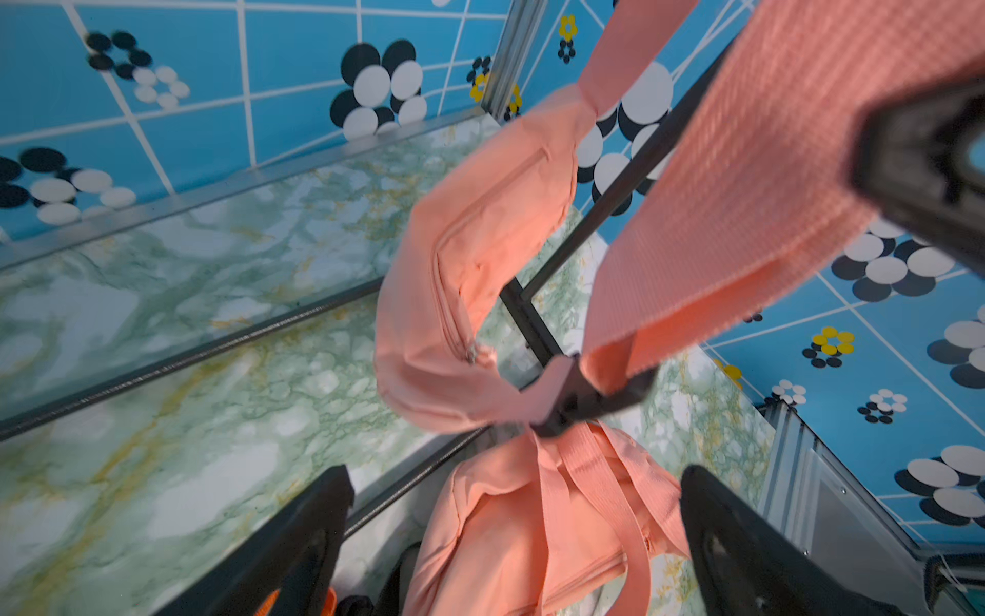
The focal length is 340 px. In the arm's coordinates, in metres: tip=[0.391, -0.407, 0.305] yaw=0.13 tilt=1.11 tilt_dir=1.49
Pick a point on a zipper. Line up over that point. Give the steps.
Zipper: pixel (459, 341)
Spot straight below the gripper: (387, 522)
Error right in the image ~ 0.014 m
Error up in the image ~ 0.102 m
Image right, in the arm's axes = (cos(yaw), sin(yaw)) = (cos(0.13), sin(0.13)) = (0.992, 0.130)
Image up, in the arm's axes = (-sin(yaw), cos(yaw)) = (-0.130, 0.992)
Move = error right * image right + error up * image up = 0.014 * (0.992, 0.130) + 0.102 * (-0.130, 0.992) = (0.001, 0.103) m
New position = tip + move = (0.391, -0.407) + (0.001, 0.103) = (0.392, -0.304) m
Distance to move = sqrt(0.001**2 + 0.103**2) = 0.103 m
Already lined up (within 0.02 m)? 0.103 >= 0.02, so no
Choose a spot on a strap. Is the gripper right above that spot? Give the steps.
Strap: pixel (586, 465)
Spot straight below the gripper: (387, 522)
Error right in the image ~ 0.176 m
Error up in the image ~ 0.046 m
Image right, in the arm's axes = (cos(yaw), sin(yaw)) = (cos(0.13), sin(0.13)) = (0.992, 0.130)
Image up, in the arm's axes = (-sin(yaw), cos(yaw)) = (-0.130, 0.992)
Move = error right * image right + error up * image up = 0.176 * (0.992, 0.130) + 0.046 * (-0.130, 0.992) = (0.169, 0.069) m
New position = tip + move = (0.391, -0.407) + (0.169, 0.069) = (0.560, -0.338) m
Distance to move = sqrt(0.169**2 + 0.069**2) = 0.183 m
Lined up (within 0.02 m)? 0.183 >= 0.02, so no
